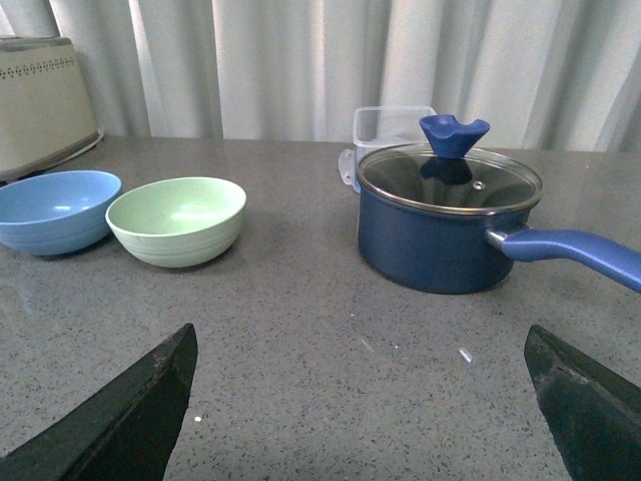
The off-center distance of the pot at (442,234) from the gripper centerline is 9.1 cm right.
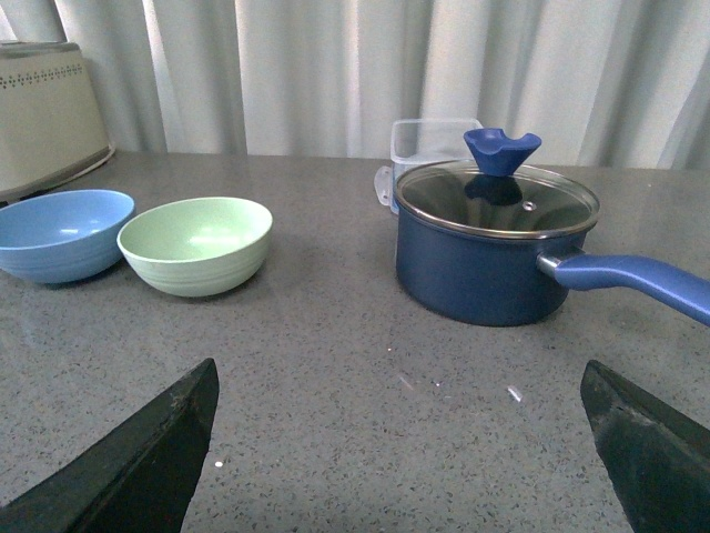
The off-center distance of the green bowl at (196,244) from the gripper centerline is 17.3 cm left.
